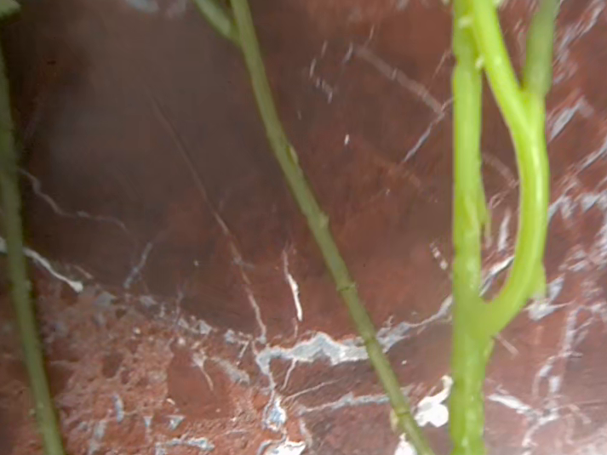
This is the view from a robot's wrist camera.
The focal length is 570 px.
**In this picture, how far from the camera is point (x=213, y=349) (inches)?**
7 inches

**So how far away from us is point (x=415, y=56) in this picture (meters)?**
0.18 meters

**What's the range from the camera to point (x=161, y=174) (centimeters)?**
19 centimeters

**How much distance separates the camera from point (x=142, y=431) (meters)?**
0.19 meters

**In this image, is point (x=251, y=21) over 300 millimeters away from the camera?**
no

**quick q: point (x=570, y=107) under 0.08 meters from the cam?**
no

